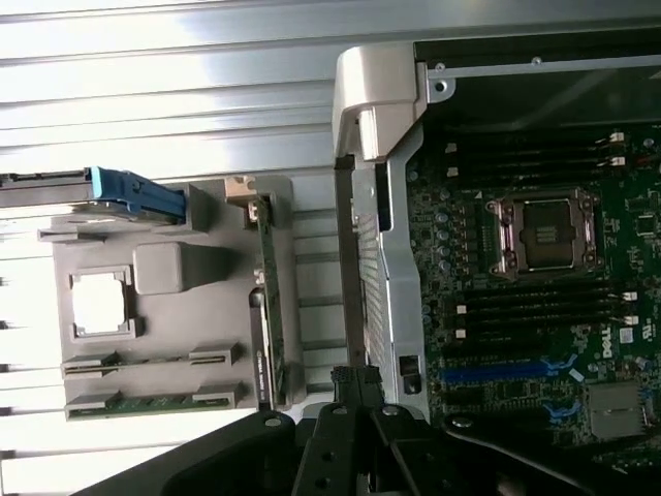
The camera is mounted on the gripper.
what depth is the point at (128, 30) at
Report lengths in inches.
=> Depth: 14.6in.
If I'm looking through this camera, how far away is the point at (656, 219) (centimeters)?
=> I'd say 35.8cm.
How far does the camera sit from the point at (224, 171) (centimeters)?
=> It's about 37.2cm away.
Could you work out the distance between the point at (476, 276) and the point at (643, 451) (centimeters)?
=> It's about 21.8cm.
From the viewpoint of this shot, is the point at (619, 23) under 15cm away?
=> No.
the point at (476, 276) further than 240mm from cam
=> Yes.
